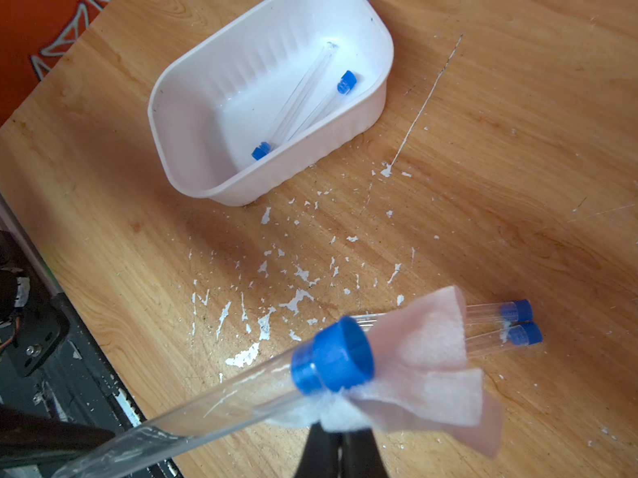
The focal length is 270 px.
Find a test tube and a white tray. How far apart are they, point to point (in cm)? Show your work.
Test tube: pixel (285, 119), depth ≈ 32.8 cm
White tray: pixel (220, 94), depth ≈ 34.3 cm
Offset across the image ≈ 9.2 cm
Depth offset = 34.3 - 32.8 = 1.5 cm
Distance = √(offset across the image² + depth offset²) = √(9.2² + 1.5²) = 9.3 cm
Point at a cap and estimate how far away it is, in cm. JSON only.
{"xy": [339, 356], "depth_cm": 7.2}
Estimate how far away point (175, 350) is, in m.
0.294
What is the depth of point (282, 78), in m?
0.344
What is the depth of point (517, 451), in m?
0.214
